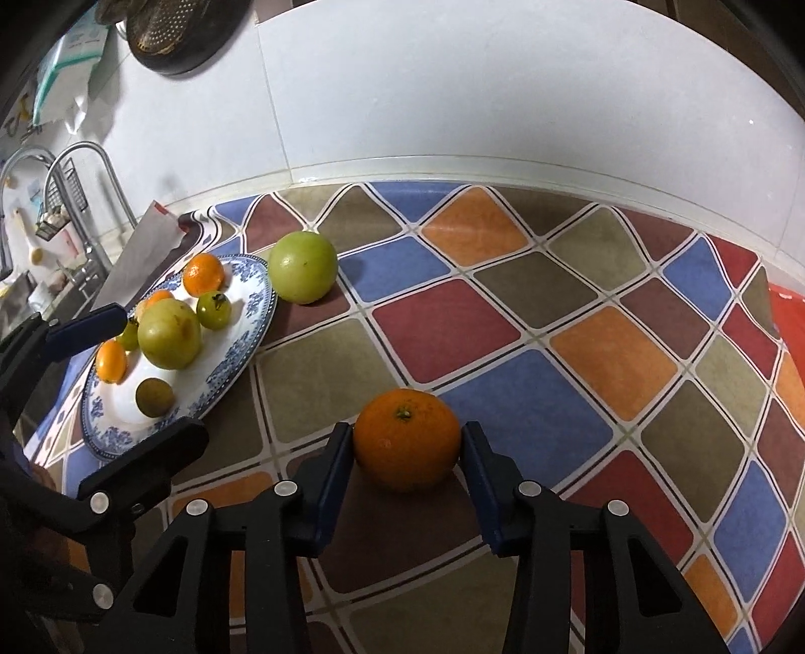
Would pushing the large green fruit at 169,335 to the left, as seen from the camera, move it toward the large green tomato at 303,267?
=> no
If x were measured leftward from the right edge, which of the large green fruit at 169,335 and the image centre would have the higher x, the object or the centre?
=> the object
After spinning the image half a turn, is the blue-and-white plate at 252,322 on the right-hand side?
=> yes
Someone says the orange at 406,438 is nearer to the camera than the large green tomato at 303,267. Are they right?
=> yes
